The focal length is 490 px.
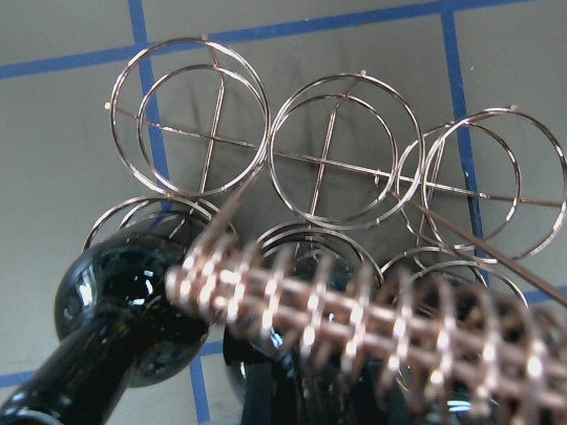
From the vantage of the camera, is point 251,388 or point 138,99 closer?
point 251,388

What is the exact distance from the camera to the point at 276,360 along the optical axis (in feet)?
0.54

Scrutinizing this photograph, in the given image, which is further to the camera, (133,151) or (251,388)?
(133,151)

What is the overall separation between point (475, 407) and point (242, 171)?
11.07 inches

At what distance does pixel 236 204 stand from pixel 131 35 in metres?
0.15

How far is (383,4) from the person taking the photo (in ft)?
1.21

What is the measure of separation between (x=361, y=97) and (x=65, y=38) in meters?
0.23

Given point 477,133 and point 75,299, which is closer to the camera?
point 75,299

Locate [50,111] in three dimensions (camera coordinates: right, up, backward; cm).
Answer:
(-17.6, 7.6, -36.9)

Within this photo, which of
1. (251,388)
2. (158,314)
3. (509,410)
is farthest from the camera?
(158,314)

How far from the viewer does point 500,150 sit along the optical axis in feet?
1.24

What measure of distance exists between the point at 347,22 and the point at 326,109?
67mm

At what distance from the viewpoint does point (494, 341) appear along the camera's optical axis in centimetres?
11.1

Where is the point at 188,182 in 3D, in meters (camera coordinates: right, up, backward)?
(-0.073, 0.023, -0.374)

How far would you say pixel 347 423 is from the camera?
0.12 meters

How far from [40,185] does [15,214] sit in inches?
1.18

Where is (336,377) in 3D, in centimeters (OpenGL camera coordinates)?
(1.6, -5.0, -14.9)

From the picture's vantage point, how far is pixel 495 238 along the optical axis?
1.256 feet

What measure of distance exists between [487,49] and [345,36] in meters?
0.11

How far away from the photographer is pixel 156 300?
207mm

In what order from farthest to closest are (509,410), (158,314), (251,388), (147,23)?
(147,23)
(158,314)
(251,388)
(509,410)

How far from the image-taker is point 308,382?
144 mm

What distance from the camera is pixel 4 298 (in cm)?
37.7
